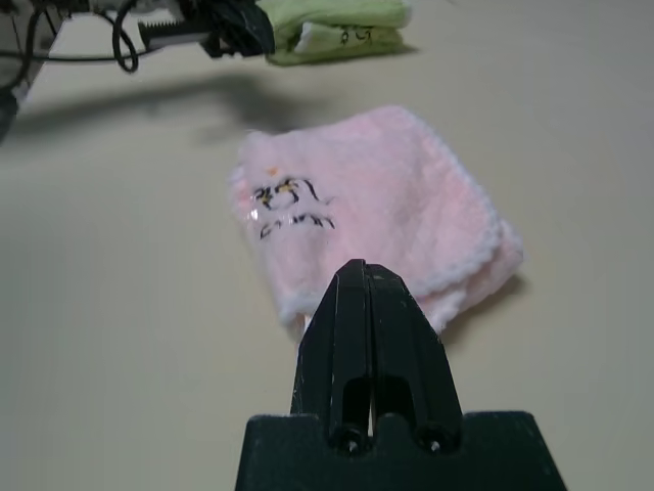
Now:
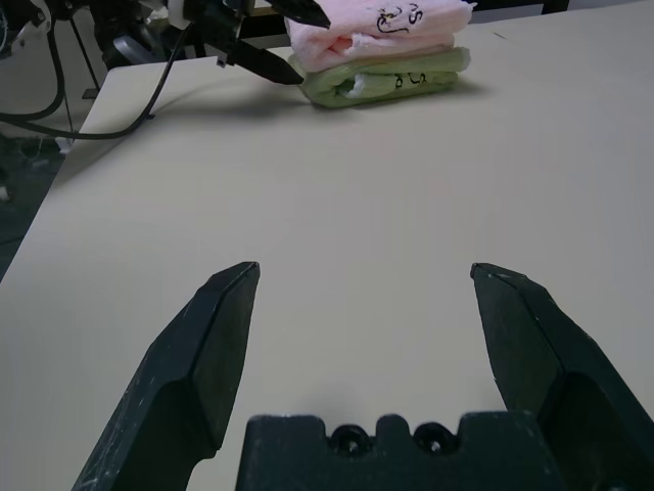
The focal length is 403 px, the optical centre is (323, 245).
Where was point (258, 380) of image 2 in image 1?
[198, 275]
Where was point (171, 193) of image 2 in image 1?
[129, 134]
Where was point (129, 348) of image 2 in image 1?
[91, 253]
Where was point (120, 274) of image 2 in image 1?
[82, 199]
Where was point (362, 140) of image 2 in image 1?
[309, 92]
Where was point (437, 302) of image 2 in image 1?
hidden
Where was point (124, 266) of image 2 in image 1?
[86, 192]
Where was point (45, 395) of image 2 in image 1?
[20, 286]
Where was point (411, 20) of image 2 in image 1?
out of view
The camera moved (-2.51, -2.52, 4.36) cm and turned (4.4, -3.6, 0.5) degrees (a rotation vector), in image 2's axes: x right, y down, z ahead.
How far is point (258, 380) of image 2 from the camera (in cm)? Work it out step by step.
In image 1: (198, 275)
Lens distortion: small
Without the rotation = (198, 275) rotated by (-4.4, 3.6, -0.5) degrees = (225, 307)
Shift in y = 307 - 380 = -73 px
Pixels from centre = 307 - 245 = 62 px
Depth = (focal length × move down - pixels from centre × move ahead) / shift = (403 × (-2.52) - 62 × 4.36) / (-73) = (-1015.56 - 270.32) / (-73) = -1285.88 / (-73) = 17.6 cm
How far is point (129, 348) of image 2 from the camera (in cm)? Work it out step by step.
In image 1: (91, 253)
Lens distortion: small
Without the rotation = (91, 253) rotated by (-4.4, 3.6, -0.5) degrees = (123, 285)
Shift in y = 285 - 348 = -63 px
Pixels from centre = 285 - 245 = 40 px
Depth = (focal length × move down - pixels from centre × move ahead) / shift = (403 × (-2.52) - 40 × 4.36) / (-63) = (-1015.56 - 174.4) / (-63) = -1189.96 / (-63) = 18.9 cm
